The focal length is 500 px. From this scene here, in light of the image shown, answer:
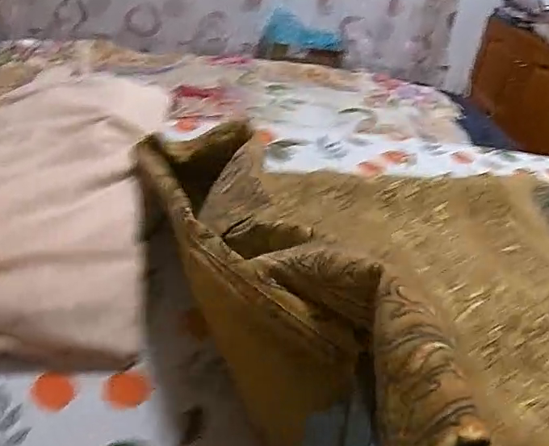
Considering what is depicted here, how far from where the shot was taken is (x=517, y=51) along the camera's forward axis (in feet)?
6.279

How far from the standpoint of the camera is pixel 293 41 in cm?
195.2

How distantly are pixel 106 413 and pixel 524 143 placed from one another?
208.1 centimetres

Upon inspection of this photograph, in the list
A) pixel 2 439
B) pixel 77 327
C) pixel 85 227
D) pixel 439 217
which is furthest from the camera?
pixel 439 217

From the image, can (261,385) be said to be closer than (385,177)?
Yes

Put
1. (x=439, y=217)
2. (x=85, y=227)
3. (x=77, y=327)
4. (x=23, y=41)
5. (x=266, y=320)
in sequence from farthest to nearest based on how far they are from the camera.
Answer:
(x=23, y=41) → (x=439, y=217) → (x=85, y=227) → (x=77, y=327) → (x=266, y=320)

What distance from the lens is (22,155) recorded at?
0.278 meters

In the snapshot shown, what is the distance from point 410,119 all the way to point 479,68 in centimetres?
120.7

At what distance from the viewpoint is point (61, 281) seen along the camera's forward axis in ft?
0.686

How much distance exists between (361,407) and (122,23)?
2.134 metres

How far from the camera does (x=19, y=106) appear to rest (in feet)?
1.057

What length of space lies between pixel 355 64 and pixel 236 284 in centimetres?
216.8

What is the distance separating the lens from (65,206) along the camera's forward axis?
0.811 feet

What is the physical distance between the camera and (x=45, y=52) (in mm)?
1193

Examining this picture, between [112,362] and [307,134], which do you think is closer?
[112,362]

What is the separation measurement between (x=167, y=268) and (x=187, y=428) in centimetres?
9.9

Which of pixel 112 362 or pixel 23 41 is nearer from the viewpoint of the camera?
pixel 112 362

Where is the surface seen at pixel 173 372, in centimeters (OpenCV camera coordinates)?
(-4.7, 6.6, 21.4)

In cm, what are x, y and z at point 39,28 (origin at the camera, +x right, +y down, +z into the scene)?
(-105.4, -81.6, 185.7)

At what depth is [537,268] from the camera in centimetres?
29.6

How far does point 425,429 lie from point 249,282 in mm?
87

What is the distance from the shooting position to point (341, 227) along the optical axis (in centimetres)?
31.5

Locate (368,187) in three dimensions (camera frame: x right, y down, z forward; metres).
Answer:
(0.066, -0.025, 0.348)
